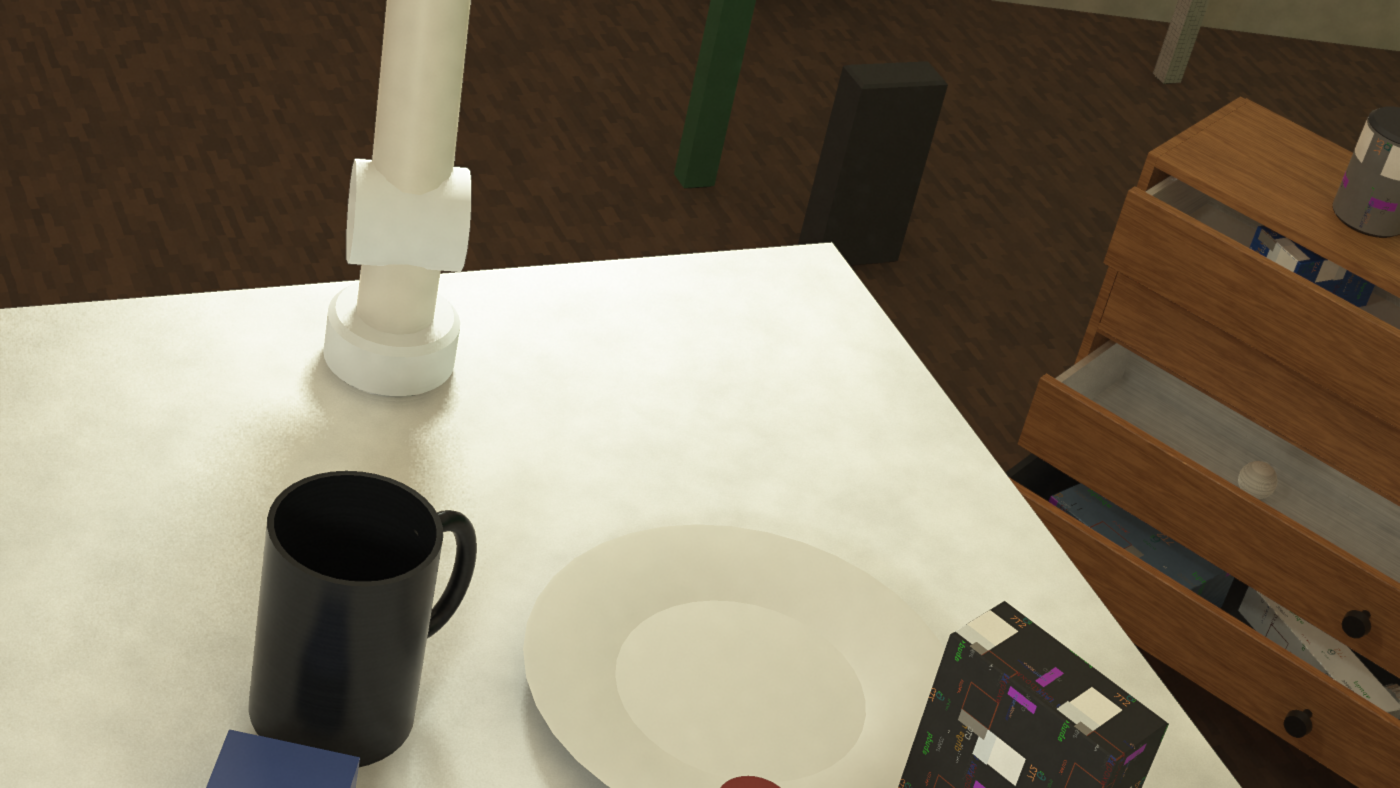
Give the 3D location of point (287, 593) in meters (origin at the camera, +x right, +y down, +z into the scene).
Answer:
(-0.180, 0.087, 1.021)

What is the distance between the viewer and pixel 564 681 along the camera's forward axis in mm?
1131

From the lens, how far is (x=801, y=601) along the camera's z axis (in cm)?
121.7

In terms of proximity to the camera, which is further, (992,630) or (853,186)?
(853,186)

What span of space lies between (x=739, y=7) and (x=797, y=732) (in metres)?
1.953

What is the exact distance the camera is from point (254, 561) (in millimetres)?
1176

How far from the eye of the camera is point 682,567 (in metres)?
1.217

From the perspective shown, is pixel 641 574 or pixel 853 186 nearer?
pixel 641 574

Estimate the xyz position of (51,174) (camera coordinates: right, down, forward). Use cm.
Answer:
(-80.1, -27.1, 288.9)

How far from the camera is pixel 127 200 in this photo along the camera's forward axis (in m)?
2.875

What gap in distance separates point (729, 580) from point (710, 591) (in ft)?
0.042

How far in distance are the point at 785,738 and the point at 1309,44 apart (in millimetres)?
2990

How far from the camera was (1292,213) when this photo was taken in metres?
2.305

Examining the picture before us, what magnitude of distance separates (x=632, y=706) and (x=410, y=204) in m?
0.299

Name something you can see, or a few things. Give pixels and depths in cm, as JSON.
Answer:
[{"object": "plate", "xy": [728, 663], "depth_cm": 117.5}]

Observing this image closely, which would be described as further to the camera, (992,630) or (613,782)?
(613,782)

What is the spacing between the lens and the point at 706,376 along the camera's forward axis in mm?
1374

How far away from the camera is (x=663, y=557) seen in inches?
47.97
